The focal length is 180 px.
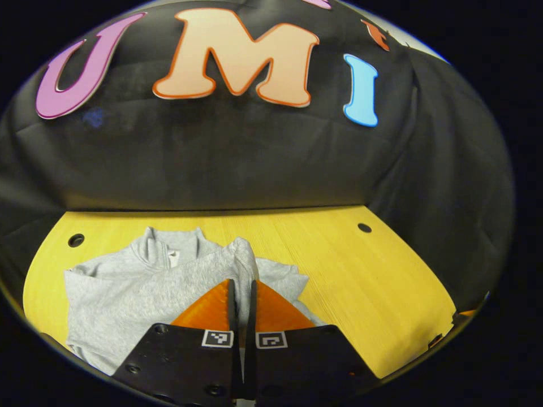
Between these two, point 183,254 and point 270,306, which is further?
point 183,254

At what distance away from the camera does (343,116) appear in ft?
1.296

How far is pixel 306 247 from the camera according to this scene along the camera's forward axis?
1.374ft

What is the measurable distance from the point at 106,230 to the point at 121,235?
5.8 centimetres

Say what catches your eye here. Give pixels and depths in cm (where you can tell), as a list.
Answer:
- yellow wooden table (365, 282): 34.5 cm
- grey zip-neck sweatshirt (134, 288)

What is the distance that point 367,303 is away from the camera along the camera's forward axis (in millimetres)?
293

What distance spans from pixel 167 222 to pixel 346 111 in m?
0.566

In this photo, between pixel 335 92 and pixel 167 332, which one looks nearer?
pixel 167 332

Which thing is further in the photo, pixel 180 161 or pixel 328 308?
pixel 180 161

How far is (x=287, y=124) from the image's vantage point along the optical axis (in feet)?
1.244

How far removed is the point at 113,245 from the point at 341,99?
0.669 m

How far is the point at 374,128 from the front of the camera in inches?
17.22

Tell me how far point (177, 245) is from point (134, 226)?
13.9 cm

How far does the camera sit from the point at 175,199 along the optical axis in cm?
39.7

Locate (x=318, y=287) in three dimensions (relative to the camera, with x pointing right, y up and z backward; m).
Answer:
(0.100, -0.188, -0.319)

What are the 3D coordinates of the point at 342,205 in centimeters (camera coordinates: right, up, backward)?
(25.8, -0.7, -62.1)

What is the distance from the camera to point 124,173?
0.296m

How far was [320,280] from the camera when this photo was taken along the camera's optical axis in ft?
1.101
